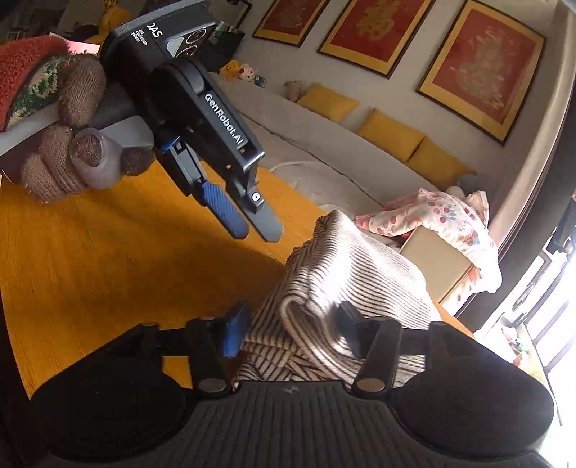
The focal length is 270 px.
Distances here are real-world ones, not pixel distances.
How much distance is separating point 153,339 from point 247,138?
11.7 centimetres

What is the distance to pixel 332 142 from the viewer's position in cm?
164.7

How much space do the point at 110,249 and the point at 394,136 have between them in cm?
170.7

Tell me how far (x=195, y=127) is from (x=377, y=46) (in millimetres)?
2106

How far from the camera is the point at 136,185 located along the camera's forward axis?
0.917 feet

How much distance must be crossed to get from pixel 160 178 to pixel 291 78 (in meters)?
2.095

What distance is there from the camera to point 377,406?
0.152 ft

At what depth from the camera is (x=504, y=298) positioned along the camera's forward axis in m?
1.074

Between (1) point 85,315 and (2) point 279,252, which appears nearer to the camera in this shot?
(1) point 85,315

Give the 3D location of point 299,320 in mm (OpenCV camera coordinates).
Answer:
(4, 37, 128)

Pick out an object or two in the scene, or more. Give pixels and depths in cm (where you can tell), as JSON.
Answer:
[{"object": "wooden table", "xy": [108, 259], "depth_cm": 17.7}, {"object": "folded striped garment", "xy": [345, 274]}]

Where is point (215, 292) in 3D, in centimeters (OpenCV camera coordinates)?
(-6.3, 4.0, 21.7)

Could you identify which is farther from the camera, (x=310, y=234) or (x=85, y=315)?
(x=310, y=234)

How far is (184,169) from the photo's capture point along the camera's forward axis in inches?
8.36

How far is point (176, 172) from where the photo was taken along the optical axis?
21.4 cm

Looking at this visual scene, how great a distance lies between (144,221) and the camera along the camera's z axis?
23.8 cm

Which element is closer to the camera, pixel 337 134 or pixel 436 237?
pixel 436 237

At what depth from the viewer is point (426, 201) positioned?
0.811 meters
